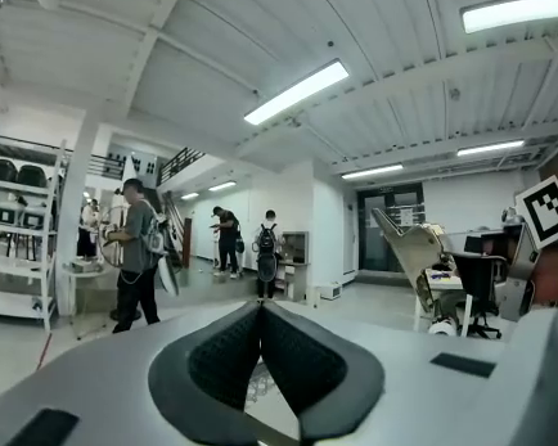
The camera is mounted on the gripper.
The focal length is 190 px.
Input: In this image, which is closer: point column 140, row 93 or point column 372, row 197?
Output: point column 140, row 93
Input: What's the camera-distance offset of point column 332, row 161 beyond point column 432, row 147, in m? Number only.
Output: 1.16
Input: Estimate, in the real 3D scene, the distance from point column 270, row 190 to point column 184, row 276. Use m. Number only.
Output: 2.66
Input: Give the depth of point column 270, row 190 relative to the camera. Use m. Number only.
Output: 4.49
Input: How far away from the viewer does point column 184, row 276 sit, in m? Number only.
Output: 3.52
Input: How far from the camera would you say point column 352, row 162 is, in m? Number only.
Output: 3.98
